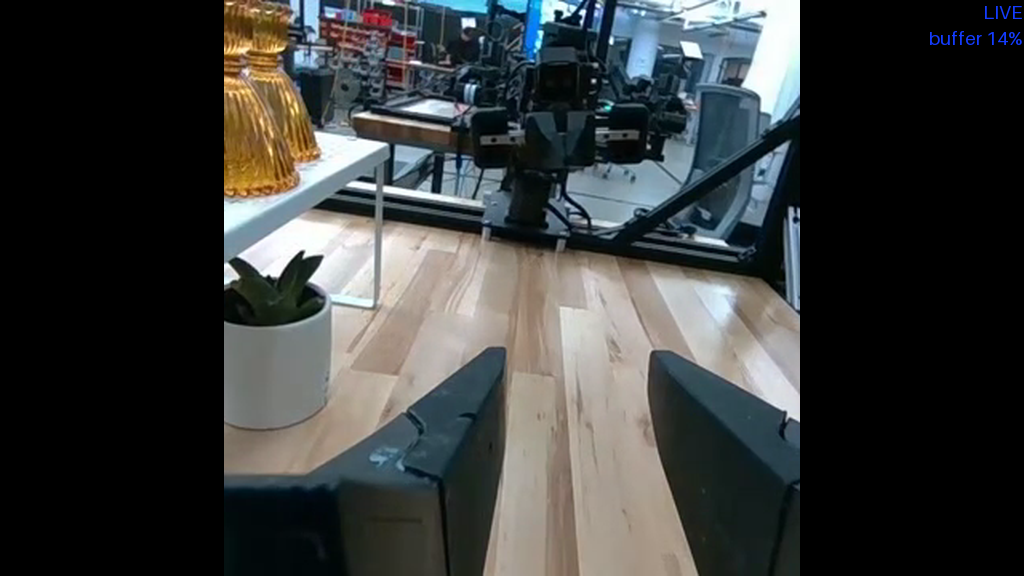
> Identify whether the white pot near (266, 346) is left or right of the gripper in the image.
Left
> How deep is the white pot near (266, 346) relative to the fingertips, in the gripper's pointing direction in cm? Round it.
19 cm
